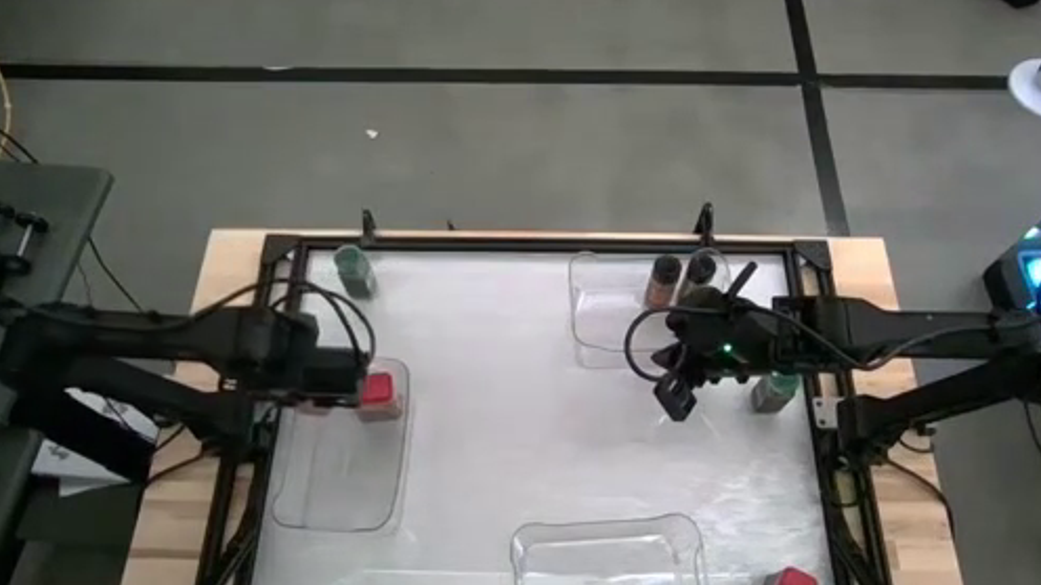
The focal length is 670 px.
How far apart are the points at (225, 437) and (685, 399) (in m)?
0.606
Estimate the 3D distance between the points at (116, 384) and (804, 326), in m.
0.781
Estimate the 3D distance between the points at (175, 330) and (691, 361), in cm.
57.6
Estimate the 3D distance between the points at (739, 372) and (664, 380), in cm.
8.6
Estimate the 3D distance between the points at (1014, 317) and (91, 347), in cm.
92.5
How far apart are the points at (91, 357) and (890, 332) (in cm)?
87.0
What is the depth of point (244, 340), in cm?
67.7
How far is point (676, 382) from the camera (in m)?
0.780
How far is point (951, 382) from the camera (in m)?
0.803
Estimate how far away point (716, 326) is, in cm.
69.5
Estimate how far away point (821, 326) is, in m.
0.681
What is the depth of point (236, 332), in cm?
68.1
